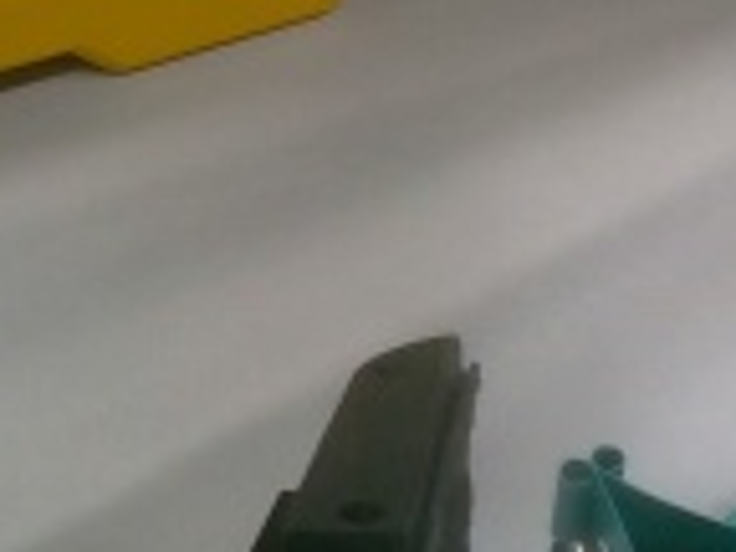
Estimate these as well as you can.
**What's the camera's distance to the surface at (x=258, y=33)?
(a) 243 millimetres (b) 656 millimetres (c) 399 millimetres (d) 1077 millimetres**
a

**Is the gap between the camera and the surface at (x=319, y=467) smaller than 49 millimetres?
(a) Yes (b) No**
b

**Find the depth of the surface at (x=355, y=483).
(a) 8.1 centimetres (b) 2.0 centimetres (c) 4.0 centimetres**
a

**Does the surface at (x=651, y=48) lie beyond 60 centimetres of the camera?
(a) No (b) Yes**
a

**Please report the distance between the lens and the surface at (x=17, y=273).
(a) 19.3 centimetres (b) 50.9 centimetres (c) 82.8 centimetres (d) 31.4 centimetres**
a

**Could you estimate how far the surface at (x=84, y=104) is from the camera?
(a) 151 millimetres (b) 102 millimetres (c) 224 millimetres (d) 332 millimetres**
c

